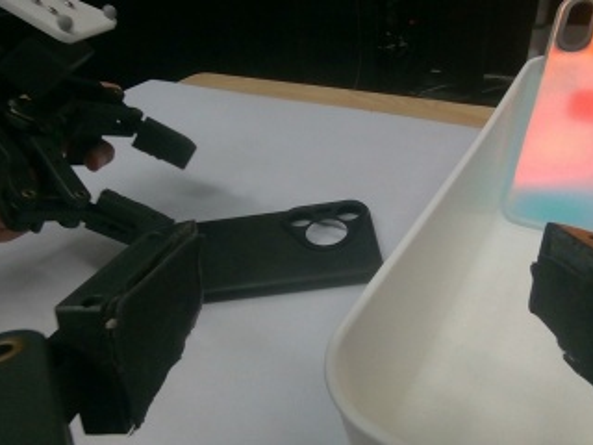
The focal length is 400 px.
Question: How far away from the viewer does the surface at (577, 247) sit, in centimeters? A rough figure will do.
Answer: 8 cm

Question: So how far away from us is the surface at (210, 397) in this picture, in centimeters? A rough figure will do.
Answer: 21 cm

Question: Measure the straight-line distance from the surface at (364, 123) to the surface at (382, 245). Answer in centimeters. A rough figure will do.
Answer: 20 cm

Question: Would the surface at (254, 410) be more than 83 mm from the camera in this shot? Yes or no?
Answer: yes

